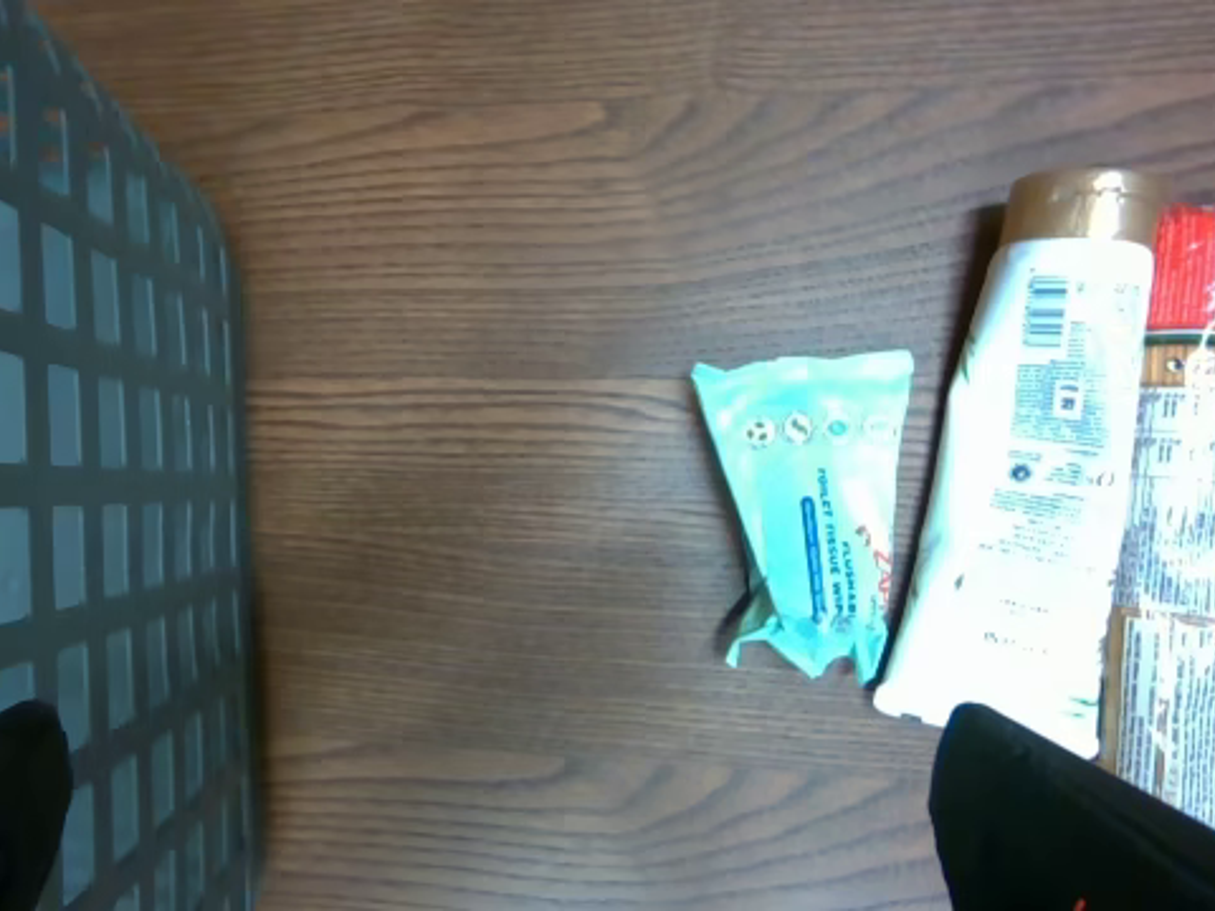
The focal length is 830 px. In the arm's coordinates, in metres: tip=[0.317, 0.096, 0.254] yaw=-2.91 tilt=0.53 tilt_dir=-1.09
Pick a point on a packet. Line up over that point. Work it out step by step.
Packet: at (1196, 687)
Going straight down, the gripper lands at: (574, 573)
Error right in the picture ≈ 0.220 m
Error up in the picture ≈ -0.033 m
Picture right, in the arm's axes = (cos(yaw), sin(yaw)) = (cos(-2.91), sin(-2.91)) = (-0.973, -0.230)
Picture up, in the arm's axes = (-sin(yaw), cos(yaw)) = (0.230, -0.973)
Move = error right × picture right + error up × picture up = 0.220 × (-0.973, -0.230) + (-0.033) × (0.230, -0.973) = (-0.222, -0.018) m
New position = tip + move = (0.317, 0.096) + (-0.222, -0.018) = (0.095, 0.078) m
Distance to move = √((-0.222)² + (-0.018)²) = 0.223 m
Lined up before the move (within 0.02 m)? 0.223 ≥ 0.02, so no
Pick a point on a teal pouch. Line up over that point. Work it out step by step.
Teal pouch: at (801, 413)
Going straight down, the gripper lands at: (574, 573)
Error right in the picture ≈ 0.088 m
Error up in the picture ≈ 0.064 m
Picture right, in the arm's axes = (cos(yaw), sin(yaw)) = (cos(-2.91), sin(-2.91)) = (-0.973, -0.230)
Picture up, in the arm's axes = (-sin(yaw), cos(yaw)) = (0.230, -0.973)
Move = error right × picture right + error up × picture up = 0.088 × (-0.973, -0.230) + 0.064 × (0.230, -0.973) = (-0.071, -0.083) m
New position = tip + move = (0.317, 0.096) + (-0.071, -0.083) = (0.246, 0.013) m
Distance to move = √((-0.071)² + (-0.083)²) = 0.109 m
Lined up before the move (within 0.02 m)? 0.109 ≥ 0.02, so no
